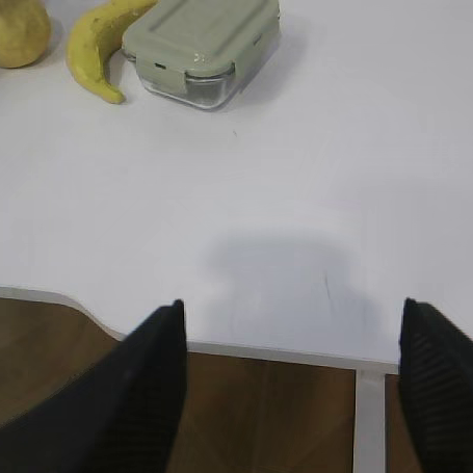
1. Tell me the sideways offset of the banana relative to the end effector. [millimeters]
Left 169 mm
2. how far do I still have to push forward to be even with the banana
[millimeters]
Approx. 406 mm
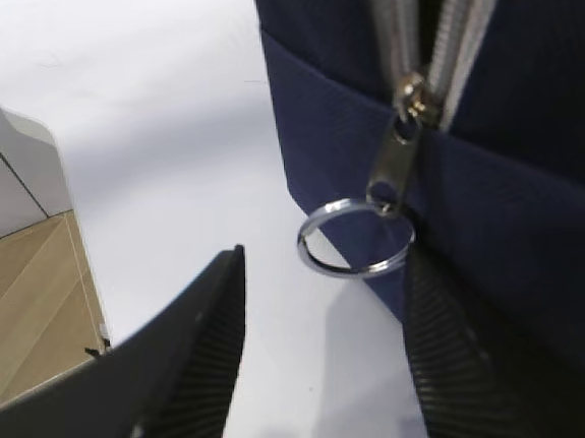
3. Tell me the sideways offset of the bag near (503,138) relative to the end effector. [millimeters]
Right 30 mm
